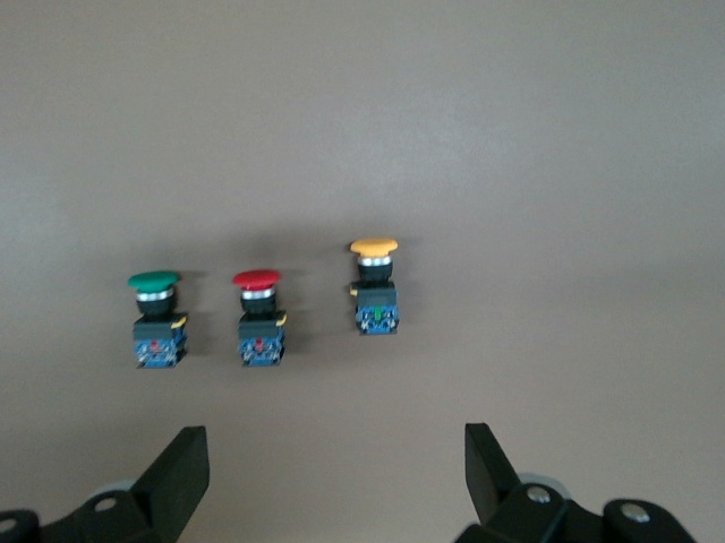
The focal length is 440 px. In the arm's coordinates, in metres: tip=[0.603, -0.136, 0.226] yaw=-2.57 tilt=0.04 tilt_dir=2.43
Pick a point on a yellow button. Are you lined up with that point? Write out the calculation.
Yellow button: at (374, 284)
Going straight down, the gripper lands at: (347, 299)
Error right in the image ≈ 0.024 m
Error up in the image ≈ 0.017 m
Image right, in the arm's axes = (cos(yaw), sin(yaw)) = (cos(-2.57), sin(-2.57)) = (-0.841, -0.541)
Image up, in the arm's axes = (-sin(yaw), cos(yaw)) = (0.541, -0.841)
Move = error right × image right + error up × image up = 0.024 × (-0.841, -0.541) + 0.017 × (0.541, -0.841) = (-0.011, -0.027) m
Goal = tip + move = (0.603, -0.136) + (-0.011, -0.027) = (0.592, -0.163) m
Length of the move = √((-0.011)² + (-0.027)²) = 0.029 m
Lined up (within 0.02 m)? 0.029 ≥ 0.02, so no
